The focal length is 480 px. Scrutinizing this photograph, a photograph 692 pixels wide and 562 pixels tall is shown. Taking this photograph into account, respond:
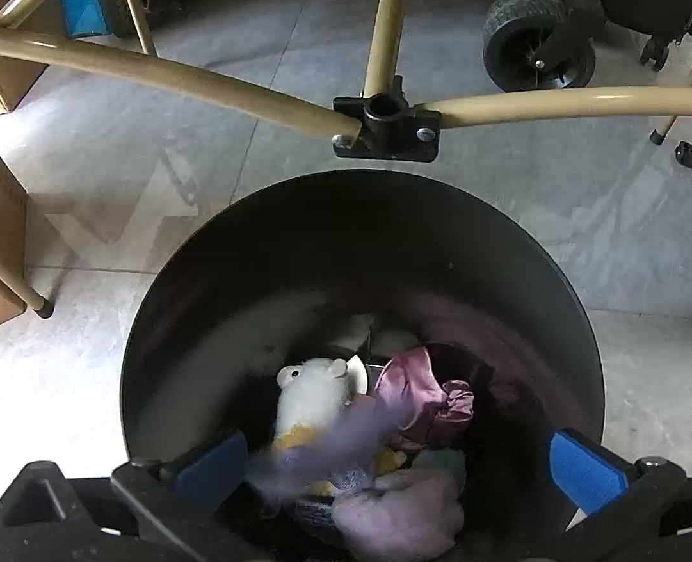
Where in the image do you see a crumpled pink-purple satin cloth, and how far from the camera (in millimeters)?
(426,401), 375 millimeters

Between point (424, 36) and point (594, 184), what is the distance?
39.7 cm

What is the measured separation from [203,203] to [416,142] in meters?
0.440

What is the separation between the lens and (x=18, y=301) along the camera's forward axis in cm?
51.8

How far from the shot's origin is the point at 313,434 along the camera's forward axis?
13.97 inches

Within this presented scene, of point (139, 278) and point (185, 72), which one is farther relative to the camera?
point (139, 278)

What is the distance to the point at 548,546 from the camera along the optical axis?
0.196 feet

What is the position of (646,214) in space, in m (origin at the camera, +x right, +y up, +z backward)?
(0.418, 0.101, -0.572)

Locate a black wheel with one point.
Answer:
(532, 43)

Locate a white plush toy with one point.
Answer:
(309, 394)

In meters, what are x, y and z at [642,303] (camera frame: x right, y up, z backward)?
(0.364, -0.023, -0.509)

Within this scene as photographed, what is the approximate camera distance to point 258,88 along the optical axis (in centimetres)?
20.1

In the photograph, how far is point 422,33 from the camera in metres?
0.762

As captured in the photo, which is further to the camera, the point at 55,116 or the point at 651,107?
the point at 55,116

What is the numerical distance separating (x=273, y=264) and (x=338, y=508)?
0.179 meters

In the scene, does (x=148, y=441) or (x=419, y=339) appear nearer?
(x=148, y=441)

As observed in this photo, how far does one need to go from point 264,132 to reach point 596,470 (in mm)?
635

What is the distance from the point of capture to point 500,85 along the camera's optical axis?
657 mm

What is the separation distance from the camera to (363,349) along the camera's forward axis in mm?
412

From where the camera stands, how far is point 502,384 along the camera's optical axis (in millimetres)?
319

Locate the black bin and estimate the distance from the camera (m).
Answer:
(338, 234), 0.287 m
